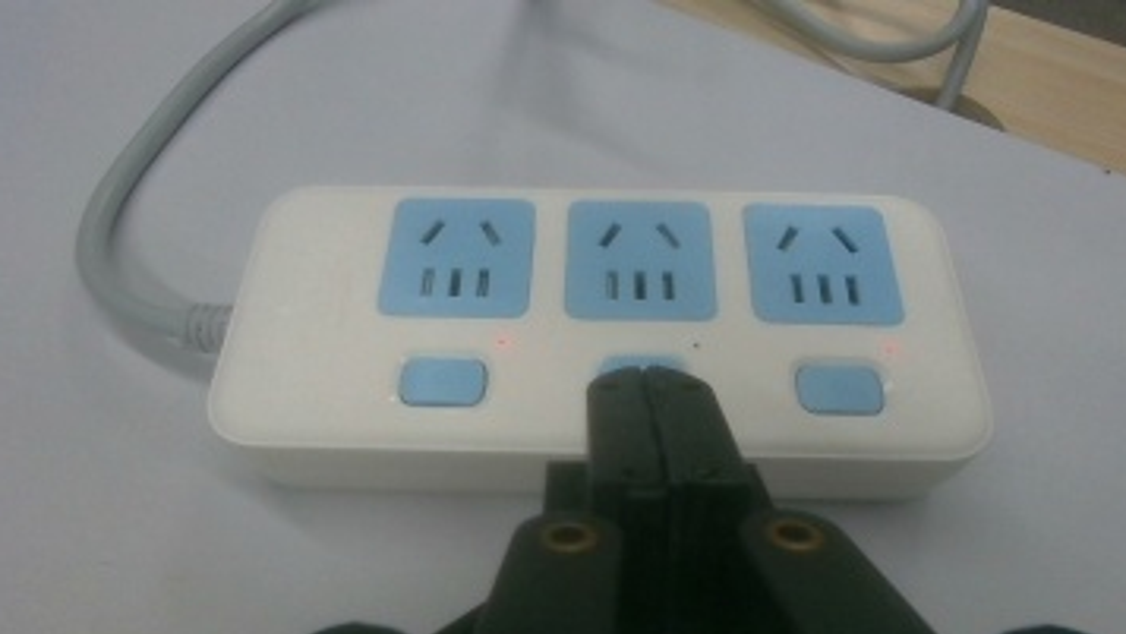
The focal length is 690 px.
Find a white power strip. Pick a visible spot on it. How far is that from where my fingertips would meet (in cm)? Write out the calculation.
Where the fingertips would meet: at (636, 431), depth: about 11.2 cm
White power strip: at (600, 339), depth: about 14.9 cm
Forward = object depth - fingertip depth = 14.9 - 11.2 = 3.7 cm
Right of the fingertips: about -0.5 cm
Down from the fingertips: about -1.7 cm
Total distance = sqrt(forward^2 + right^2 + down^2) = sqrt(3.7^2 + (-0.5)^2 + (-1.7)^2) = 4.1 cm
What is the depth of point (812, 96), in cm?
22.6
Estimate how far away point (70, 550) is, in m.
0.158
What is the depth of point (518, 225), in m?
0.163
